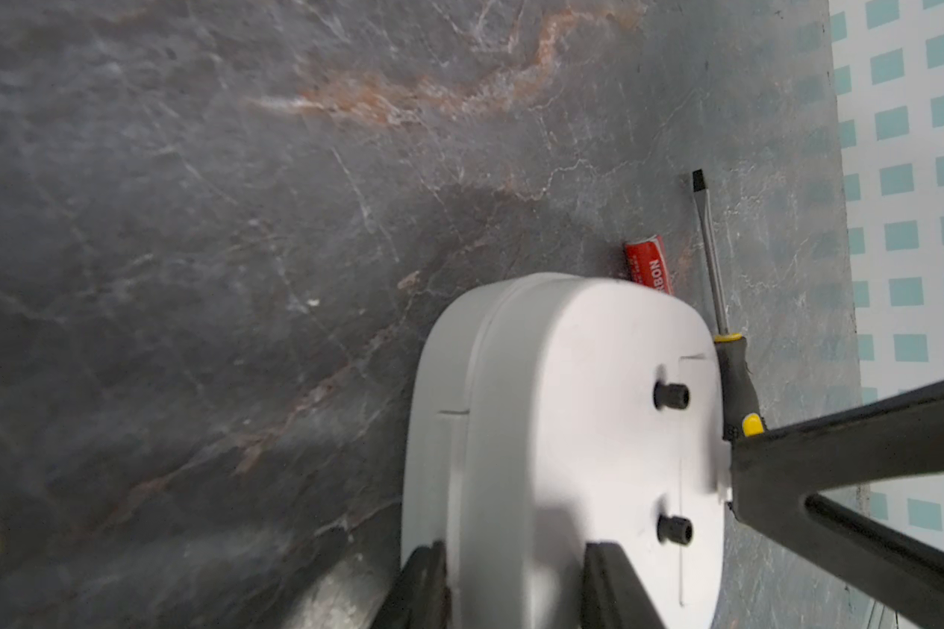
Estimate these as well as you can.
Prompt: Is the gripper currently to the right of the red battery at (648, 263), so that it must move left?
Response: no

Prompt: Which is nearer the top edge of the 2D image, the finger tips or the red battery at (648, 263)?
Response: the red battery at (648, 263)

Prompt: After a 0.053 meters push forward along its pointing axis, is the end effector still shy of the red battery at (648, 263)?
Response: yes

